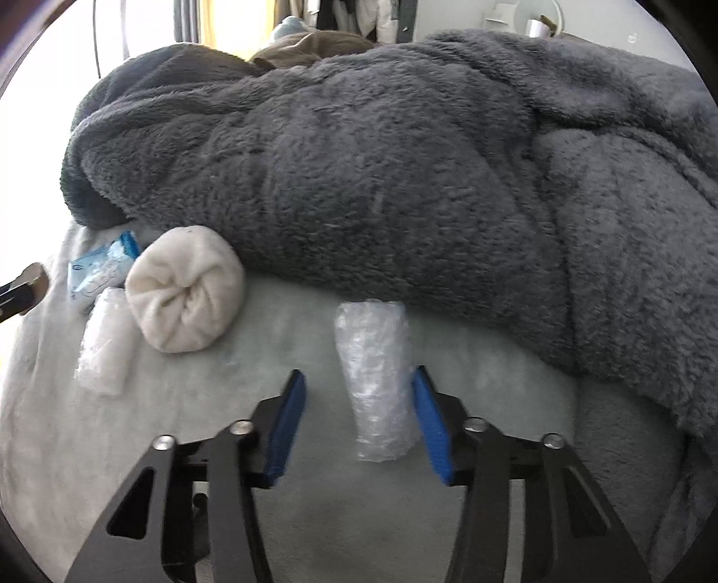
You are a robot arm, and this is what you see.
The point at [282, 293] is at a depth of 15.7 centimetres.
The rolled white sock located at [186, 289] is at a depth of 11.8 centimetres.
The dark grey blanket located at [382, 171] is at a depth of 11.4 centimetres.
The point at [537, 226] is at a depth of 11.5 centimetres.
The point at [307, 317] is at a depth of 14.8 centimetres.
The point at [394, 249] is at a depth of 11.9 centimetres.
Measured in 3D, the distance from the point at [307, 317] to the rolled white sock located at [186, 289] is 6.7 centimetres.
